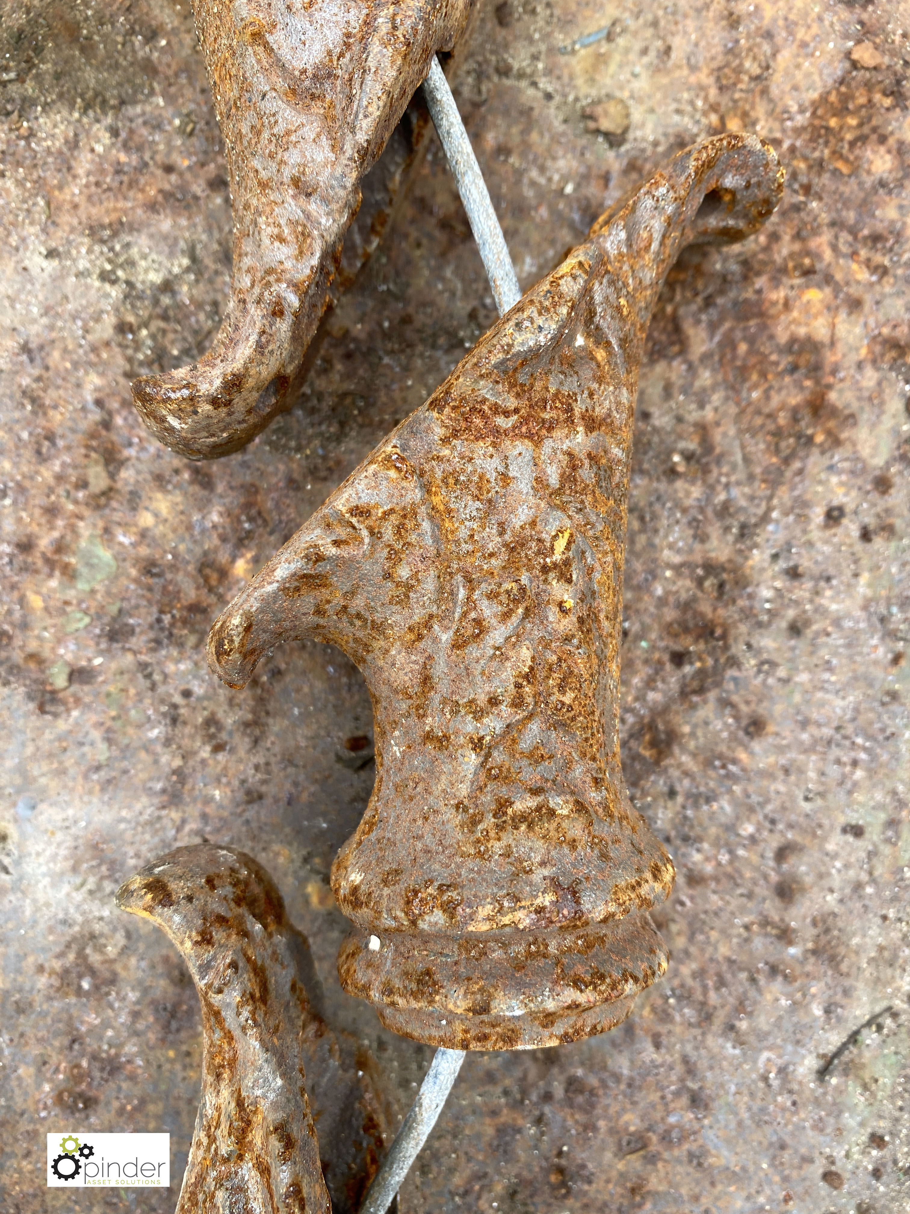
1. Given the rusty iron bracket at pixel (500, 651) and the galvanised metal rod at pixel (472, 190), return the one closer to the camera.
The rusty iron bracket.
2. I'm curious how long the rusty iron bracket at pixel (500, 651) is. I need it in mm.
171 mm.
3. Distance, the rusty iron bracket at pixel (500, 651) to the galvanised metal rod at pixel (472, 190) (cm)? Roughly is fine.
10 cm.
